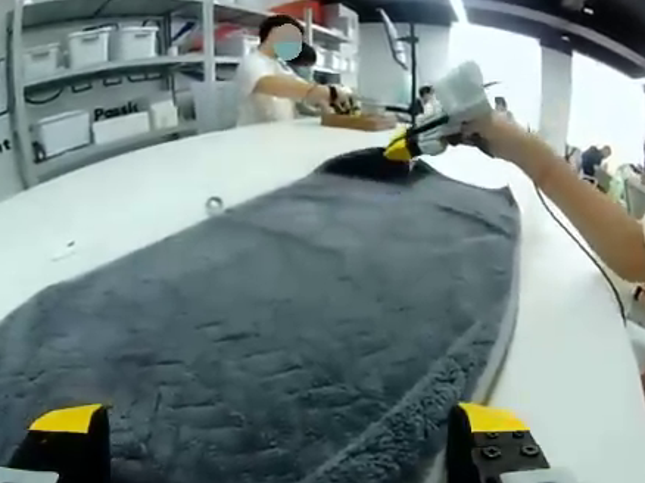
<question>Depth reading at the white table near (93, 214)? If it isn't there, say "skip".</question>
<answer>36.8 centimetres</answer>
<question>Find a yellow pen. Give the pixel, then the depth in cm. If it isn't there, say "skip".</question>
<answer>skip</answer>
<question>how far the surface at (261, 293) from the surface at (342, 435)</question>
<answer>11.7 centimetres</answer>
